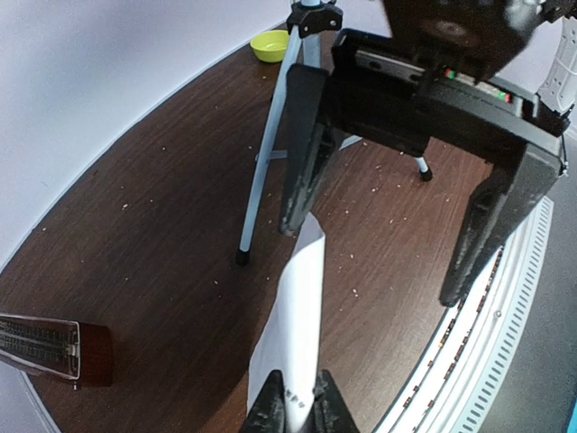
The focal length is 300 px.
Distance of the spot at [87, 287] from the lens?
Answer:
41.6 cm
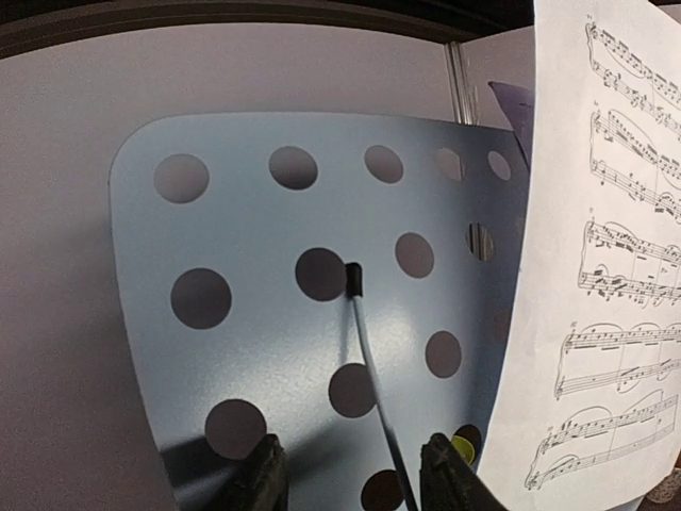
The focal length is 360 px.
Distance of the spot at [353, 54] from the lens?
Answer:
57.2 cm
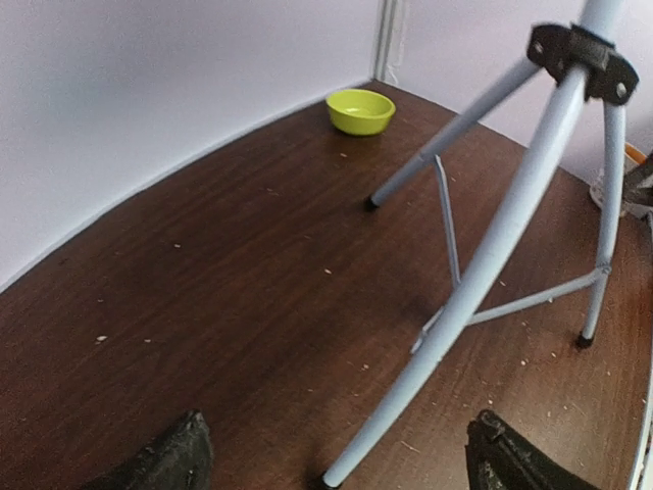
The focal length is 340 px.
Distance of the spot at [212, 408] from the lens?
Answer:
26.0 cm
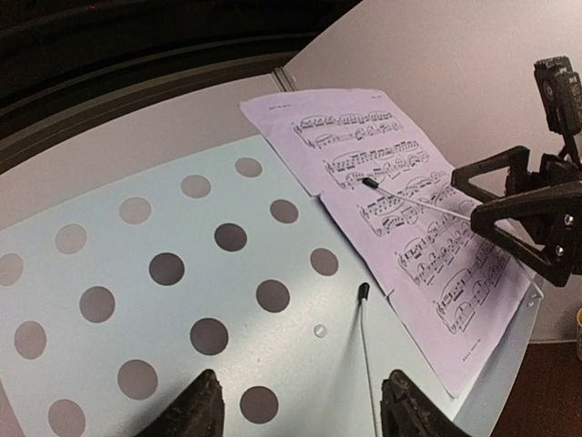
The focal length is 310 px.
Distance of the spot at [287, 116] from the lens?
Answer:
26.1 cm
